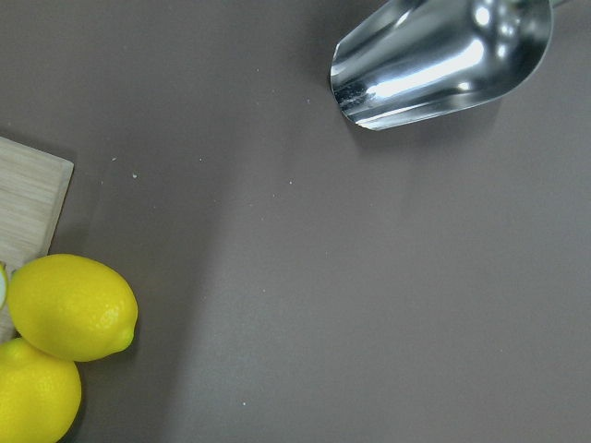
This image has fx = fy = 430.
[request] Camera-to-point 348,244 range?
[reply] 0.334 meters
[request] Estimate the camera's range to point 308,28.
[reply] 0.320 meters
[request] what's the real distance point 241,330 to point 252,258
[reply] 0.058 meters
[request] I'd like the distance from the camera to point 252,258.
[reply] 0.332 meters
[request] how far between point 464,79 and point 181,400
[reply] 0.325 meters
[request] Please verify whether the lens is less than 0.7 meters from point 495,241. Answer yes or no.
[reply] yes
